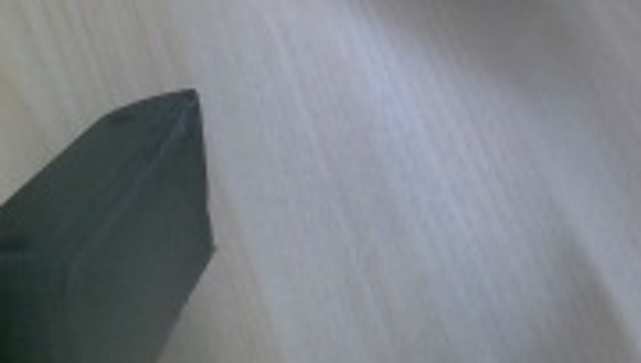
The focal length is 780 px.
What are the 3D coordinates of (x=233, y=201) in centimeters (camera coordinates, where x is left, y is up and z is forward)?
(1.6, -0.3, 15.0)

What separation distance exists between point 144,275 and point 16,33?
0.096 meters

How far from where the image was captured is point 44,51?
0.525ft

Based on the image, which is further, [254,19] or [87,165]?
[254,19]

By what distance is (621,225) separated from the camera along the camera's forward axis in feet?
0.479

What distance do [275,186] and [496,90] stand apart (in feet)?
0.159

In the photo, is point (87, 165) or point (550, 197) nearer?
point (87, 165)

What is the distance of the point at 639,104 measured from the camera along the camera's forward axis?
15.3 centimetres

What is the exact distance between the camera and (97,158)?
84 millimetres

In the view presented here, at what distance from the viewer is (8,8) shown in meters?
0.163

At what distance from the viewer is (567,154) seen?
0.151 m

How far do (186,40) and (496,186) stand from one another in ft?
0.226

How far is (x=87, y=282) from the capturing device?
72 millimetres

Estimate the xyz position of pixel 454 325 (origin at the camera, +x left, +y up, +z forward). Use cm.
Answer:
(-2.5, -2.6, 14.2)

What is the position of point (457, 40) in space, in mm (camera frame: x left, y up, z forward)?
(-29, 29, 159)

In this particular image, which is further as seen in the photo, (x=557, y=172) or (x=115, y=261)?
(x=557, y=172)

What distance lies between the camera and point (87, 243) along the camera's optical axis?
7.2 cm

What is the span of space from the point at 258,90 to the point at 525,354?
7.1cm

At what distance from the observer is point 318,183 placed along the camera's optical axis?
5.93 inches

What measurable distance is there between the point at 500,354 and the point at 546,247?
0.022 m

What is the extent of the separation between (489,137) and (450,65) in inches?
0.68
